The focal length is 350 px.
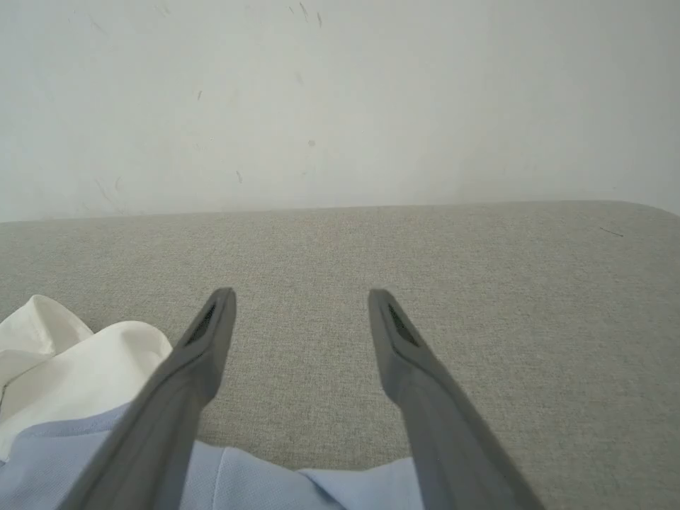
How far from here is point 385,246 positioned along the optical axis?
353mm

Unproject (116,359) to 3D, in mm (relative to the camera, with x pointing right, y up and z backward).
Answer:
(-139, -65, -204)

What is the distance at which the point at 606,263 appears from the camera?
1.083ft

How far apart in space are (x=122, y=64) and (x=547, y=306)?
23.03 inches

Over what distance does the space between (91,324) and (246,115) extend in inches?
13.94

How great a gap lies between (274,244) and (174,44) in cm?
31.8

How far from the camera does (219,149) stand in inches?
20.94

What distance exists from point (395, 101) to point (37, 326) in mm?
462

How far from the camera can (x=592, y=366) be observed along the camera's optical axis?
0.238 m

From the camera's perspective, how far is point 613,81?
0.452m

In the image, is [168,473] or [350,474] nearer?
[168,473]

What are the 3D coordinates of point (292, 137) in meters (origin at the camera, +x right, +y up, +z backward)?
(-0.071, 0.175, -0.515)

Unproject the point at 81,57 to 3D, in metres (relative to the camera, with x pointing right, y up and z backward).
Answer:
(-0.367, 0.283, -0.452)

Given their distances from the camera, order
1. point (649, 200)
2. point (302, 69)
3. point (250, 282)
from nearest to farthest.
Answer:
point (250, 282) < point (302, 69) < point (649, 200)

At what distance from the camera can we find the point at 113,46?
1.453 feet

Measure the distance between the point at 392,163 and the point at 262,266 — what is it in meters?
0.296

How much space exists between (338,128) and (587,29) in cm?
31.1

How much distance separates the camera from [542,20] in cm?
41.5

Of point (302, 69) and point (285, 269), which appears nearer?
point (285, 269)

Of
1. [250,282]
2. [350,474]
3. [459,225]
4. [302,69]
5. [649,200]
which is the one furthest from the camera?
[649,200]

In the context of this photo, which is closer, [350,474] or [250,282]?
[350,474]

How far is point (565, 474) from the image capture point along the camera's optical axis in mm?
187

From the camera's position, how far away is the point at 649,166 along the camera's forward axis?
517 millimetres
